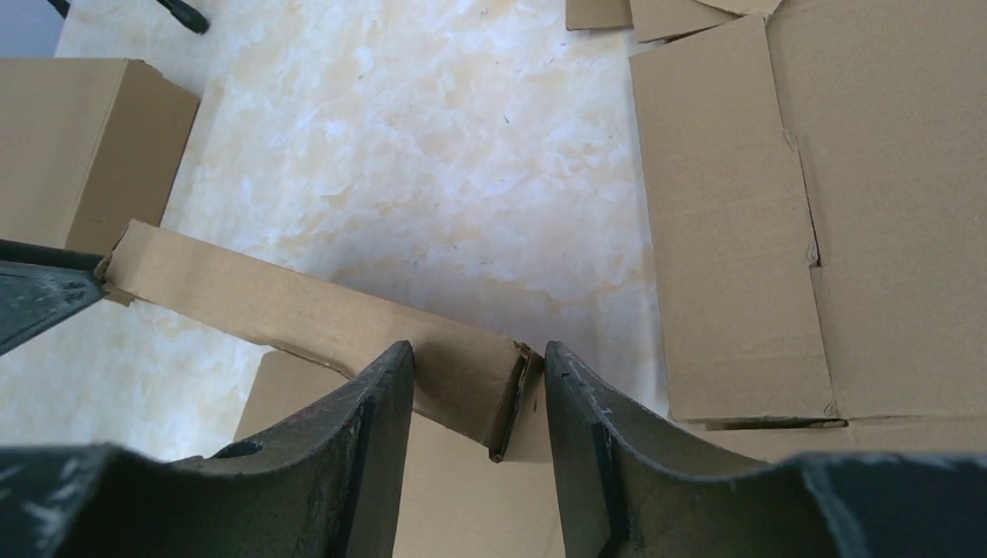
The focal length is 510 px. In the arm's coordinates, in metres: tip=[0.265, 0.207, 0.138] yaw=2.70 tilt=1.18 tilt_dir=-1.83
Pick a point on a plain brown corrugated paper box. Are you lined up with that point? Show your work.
Plain brown corrugated paper box: pixel (837, 95)
Spot straight below the gripper: (480, 351)
Gap right in the image ≈ 0.124 m
Gap up in the image ≈ 0.113 m
Image right, in the arm's axes = (cos(yaw), sin(yaw)) = (cos(2.70), sin(2.70)) = (-0.904, 0.427)
Image up, in the arm's axes = (-sin(yaw), cos(yaw)) = (-0.427, -0.904)
Move = gap right * image right + gap up * image up = 0.124 * (-0.904, 0.427) + 0.113 * (-0.427, -0.904) = (-0.160, -0.049) m
New position = tip + move = (0.265, 0.207) + (-0.160, -0.049) = (0.105, 0.158) m
Length of the move = sqrt((-0.160)^2 + (-0.049)^2) = 0.167 m
Lined up (within 0.02 m)? 0.167 >= 0.02, so no
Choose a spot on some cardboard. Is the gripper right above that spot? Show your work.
Cardboard: pixel (97, 116)
Spot straight below the gripper: (480, 351)
Gap right in the image ≈ -0.350 m
Gap up in the image ≈ 0.206 m
Image right, in the arm's axes = (cos(yaw), sin(yaw)) = (cos(2.70), sin(2.70)) = (-0.904, 0.427)
Image up, in the arm's axes = (-sin(yaw), cos(yaw)) = (-0.427, -0.904)
Move = gap right * image right + gap up * image up = -0.350 * (-0.904, 0.427) + 0.206 * (-0.427, -0.904) = (0.228, -0.336) m
New position = tip + move = (0.265, 0.207) + (0.228, -0.336) = (0.493, -0.129) m
Length of the move = sqrt(0.228^2 + (-0.336)^2) = 0.406 m
Lined up (within 0.02 m)? 0.406 >= 0.02, so no
